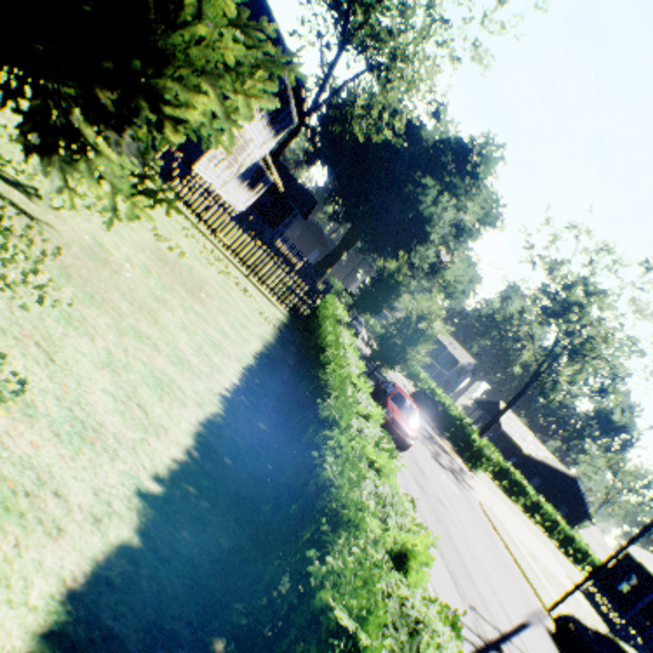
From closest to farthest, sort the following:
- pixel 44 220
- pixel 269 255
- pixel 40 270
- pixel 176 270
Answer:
1. pixel 40 270
2. pixel 44 220
3. pixel 176 270
4. pixel 269 255

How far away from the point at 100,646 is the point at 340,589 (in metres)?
1.79

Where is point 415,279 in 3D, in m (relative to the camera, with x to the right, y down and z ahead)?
(11.96, -5.92, 74.35)

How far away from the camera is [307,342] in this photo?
60.4 ft

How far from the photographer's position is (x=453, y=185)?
229 ft

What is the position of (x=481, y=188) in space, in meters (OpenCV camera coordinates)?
(19.56, -16.86, 70.82)

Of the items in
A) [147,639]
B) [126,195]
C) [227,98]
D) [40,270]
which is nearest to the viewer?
[147,639]

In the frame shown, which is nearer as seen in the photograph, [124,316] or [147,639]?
[147,639]

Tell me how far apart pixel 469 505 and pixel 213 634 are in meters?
22.4

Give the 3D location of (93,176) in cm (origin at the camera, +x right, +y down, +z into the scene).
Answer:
(-361, -228, 911)

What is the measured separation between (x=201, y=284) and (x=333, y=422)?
10196 mm

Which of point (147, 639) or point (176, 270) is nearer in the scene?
point (147, 639)

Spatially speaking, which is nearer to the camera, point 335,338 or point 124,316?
point 124,316

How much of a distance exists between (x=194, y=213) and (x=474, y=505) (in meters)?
19.1

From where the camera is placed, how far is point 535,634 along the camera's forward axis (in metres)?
14.8

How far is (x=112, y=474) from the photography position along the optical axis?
549cm

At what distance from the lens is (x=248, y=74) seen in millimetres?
10567

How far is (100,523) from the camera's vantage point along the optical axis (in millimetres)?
4778

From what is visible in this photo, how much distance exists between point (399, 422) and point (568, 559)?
44859 millimetres

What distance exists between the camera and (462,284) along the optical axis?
71.0 meters

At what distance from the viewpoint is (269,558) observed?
190 inches

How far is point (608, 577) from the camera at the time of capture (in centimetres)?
4019

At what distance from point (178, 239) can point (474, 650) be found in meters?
14.7
